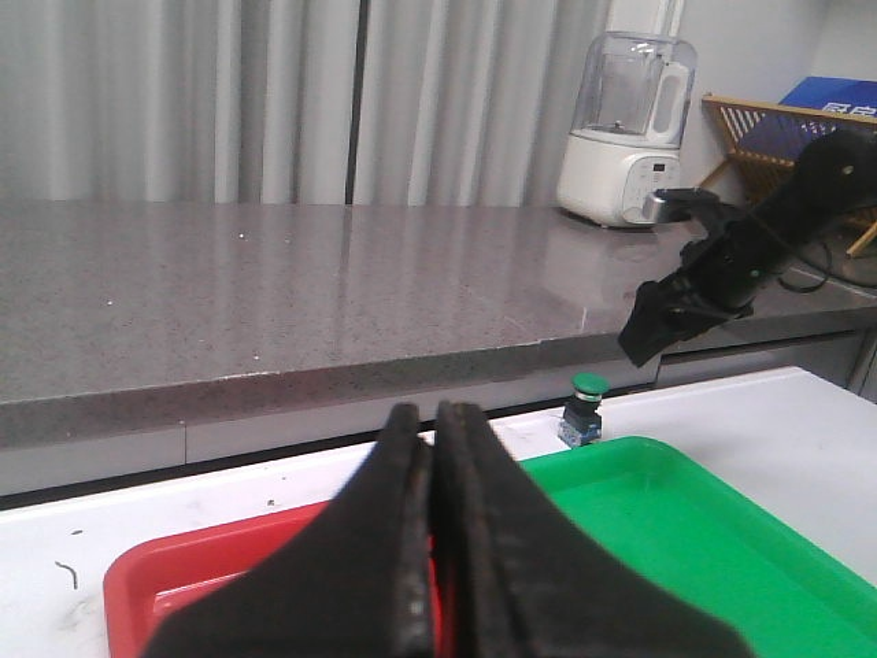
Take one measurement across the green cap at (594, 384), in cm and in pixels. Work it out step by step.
Actual size ≈ 4.0 cm
Opposite edges: (573, 384), (609, 384)
Size in the image = 609 - 573 = 36 px
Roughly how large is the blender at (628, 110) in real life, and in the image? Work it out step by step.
Actual size ≈ 36.1 cm
Opposite edges: (613, 225), (639, 33)
Size in the image = sqrt((639 - 613)^2 + (225 - 33)^2) = 194 px
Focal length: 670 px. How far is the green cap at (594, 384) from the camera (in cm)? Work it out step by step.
Distance = focal length * actual size / size in the image = 670 * 4.0 / 36 = 74.4 cm
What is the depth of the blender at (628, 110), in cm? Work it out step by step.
Distance = focal length * actual size / size in the image = 670 * 36.1 / 194 = 124.7 cm
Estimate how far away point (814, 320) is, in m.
1.013
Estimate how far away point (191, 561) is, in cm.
48.4
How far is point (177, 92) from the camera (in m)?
1.094
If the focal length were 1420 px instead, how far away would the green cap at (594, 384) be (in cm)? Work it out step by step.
Distance = focal length * actual size / size in the image = 1420 * 4.0 / 36 = 157.8 cm
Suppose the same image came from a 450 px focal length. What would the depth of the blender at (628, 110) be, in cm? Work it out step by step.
Distance = focal length * actual size / size in the image = 450 * 36.1 / 194 = 83.7 cm
